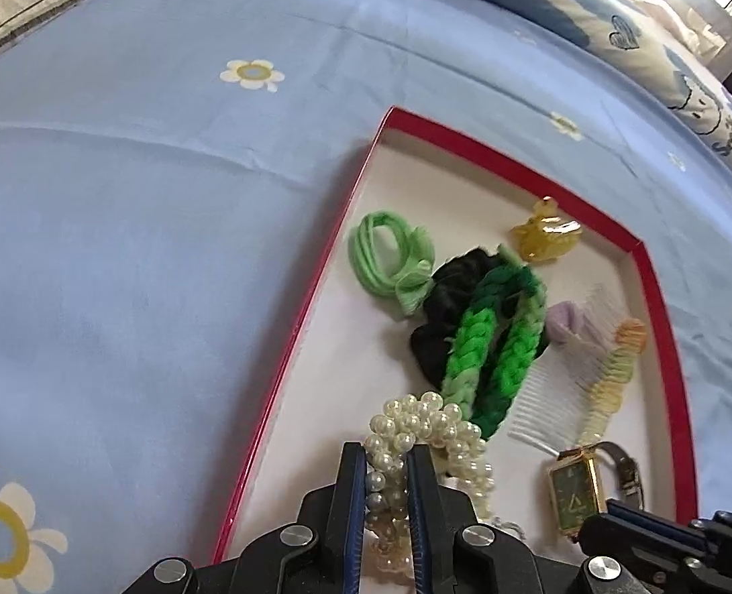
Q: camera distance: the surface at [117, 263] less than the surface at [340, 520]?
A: no
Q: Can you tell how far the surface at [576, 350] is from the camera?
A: 197 millimeters
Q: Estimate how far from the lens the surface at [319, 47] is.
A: 310 millimeters
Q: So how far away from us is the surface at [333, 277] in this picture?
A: 182 millimeters
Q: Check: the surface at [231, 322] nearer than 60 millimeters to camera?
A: no
